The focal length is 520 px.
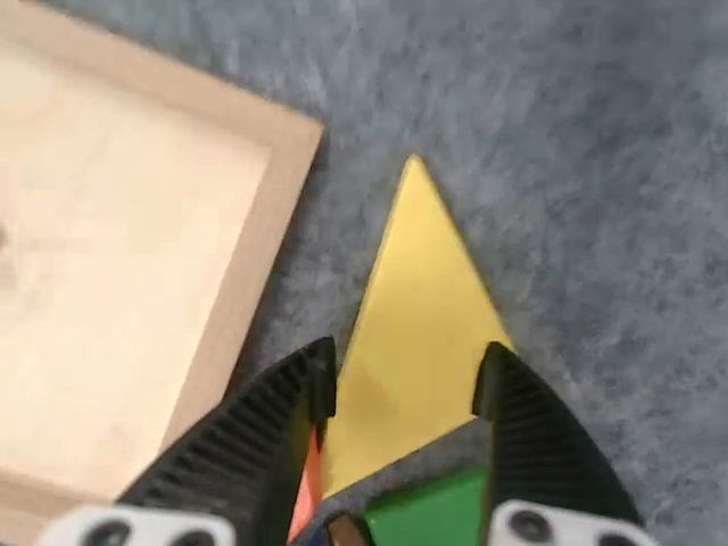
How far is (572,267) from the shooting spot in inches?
5.80

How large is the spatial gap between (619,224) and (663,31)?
54 mm

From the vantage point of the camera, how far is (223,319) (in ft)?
0.44

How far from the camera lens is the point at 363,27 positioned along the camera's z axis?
13.4cm

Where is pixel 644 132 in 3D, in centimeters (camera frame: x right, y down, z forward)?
(8.0, -3.8, 14.5)

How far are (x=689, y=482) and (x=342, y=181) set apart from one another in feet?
0.46

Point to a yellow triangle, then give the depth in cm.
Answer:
[421, 296], 13.8 cm

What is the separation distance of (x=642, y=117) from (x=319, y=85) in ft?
0.29

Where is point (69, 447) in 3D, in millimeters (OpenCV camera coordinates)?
(-76, 47, 136)

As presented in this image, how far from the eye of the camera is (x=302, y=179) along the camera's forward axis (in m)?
0.13

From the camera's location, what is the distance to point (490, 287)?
0.476 feet

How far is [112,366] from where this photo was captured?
13.5cm

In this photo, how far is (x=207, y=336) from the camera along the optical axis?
0.13 m

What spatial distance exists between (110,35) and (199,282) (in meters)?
0.06

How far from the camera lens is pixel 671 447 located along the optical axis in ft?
0.51
